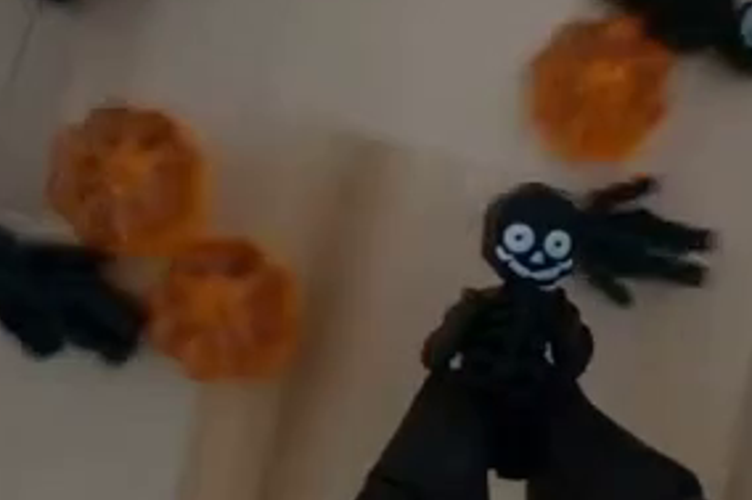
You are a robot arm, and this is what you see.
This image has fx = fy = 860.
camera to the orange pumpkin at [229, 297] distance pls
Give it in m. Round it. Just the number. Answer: 0.14
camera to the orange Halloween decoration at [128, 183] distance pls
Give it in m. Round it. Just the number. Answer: 0.13
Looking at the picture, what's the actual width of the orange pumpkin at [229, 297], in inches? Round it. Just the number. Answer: 1
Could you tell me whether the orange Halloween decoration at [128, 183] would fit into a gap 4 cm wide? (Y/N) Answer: Y
